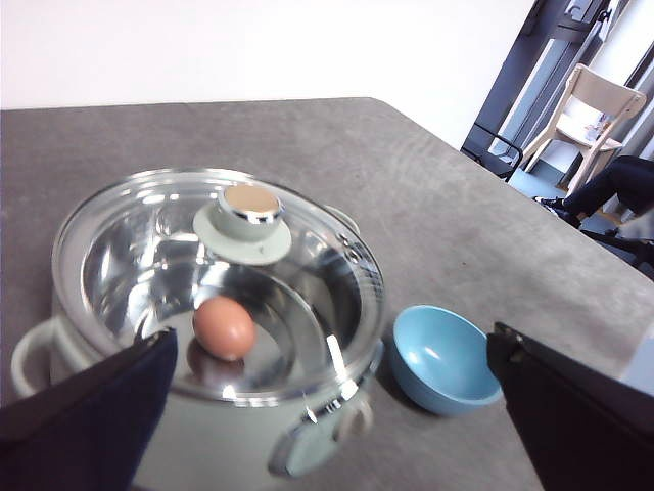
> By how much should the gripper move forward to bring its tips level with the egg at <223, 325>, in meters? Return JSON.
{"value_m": 0.205}
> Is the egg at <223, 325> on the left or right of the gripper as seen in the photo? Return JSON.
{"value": "left"}
